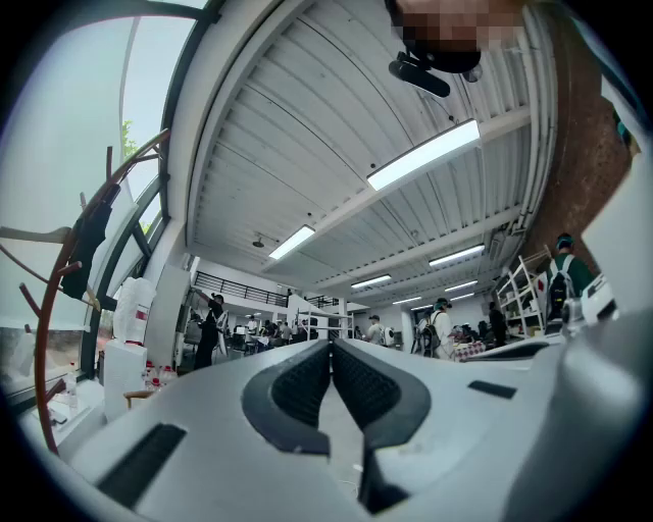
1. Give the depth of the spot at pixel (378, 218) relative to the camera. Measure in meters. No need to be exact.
2.4 m
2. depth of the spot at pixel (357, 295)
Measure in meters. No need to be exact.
5.2 m
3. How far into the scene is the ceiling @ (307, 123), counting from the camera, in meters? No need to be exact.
1.2 m
